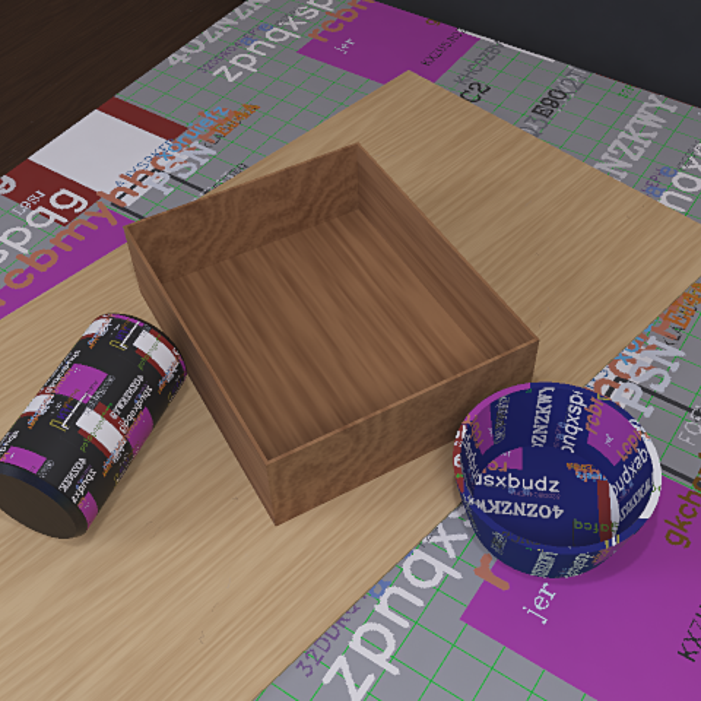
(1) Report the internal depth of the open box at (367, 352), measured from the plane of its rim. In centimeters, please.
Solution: 6
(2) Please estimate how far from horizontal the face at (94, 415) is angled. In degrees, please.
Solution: 32
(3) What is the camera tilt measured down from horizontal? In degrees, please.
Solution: 49
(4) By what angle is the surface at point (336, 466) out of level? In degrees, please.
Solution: 90
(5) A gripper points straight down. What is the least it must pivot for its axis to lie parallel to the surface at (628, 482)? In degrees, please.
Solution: 14
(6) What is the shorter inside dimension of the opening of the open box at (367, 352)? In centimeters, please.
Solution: 17
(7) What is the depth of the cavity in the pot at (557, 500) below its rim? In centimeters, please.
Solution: 4
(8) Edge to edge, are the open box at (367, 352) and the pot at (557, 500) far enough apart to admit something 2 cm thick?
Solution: no
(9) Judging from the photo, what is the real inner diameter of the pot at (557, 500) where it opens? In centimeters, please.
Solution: 10
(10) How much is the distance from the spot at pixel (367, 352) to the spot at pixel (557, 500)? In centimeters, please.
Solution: 16
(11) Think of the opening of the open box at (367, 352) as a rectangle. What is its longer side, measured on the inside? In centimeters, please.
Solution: 21
